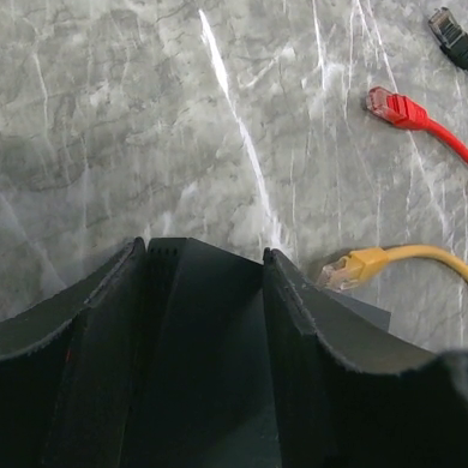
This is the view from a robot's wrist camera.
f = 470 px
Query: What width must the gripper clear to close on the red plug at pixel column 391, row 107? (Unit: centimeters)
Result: Looks like 1.6 centimetres.
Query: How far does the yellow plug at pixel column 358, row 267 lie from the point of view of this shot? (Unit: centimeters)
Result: Roughly 20.2 centimetres.
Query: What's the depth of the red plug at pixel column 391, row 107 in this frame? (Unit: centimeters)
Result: Estimated at 23.0 centimetres.
